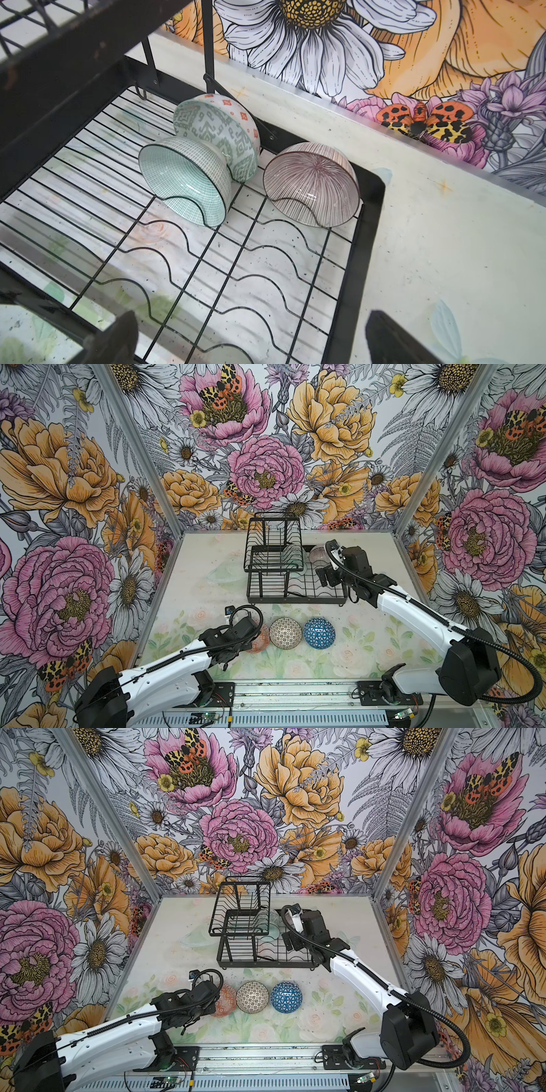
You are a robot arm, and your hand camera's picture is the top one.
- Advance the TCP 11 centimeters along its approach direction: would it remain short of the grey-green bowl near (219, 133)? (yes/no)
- yes
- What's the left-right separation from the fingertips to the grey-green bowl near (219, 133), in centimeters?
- 3.8 centimeters to the left
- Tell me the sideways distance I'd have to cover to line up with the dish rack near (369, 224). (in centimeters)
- 14.1 centimeters to the right
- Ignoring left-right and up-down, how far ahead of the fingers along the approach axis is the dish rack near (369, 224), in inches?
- 6.6 inches
